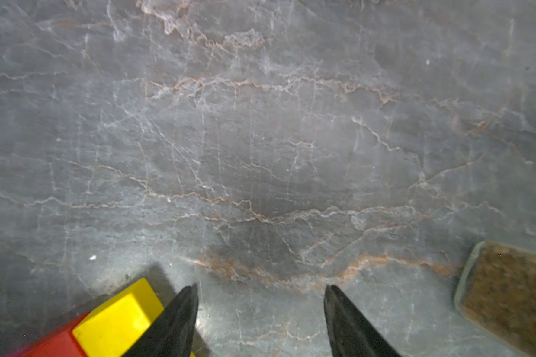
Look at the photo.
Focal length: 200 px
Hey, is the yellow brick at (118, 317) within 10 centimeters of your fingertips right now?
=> Yes.
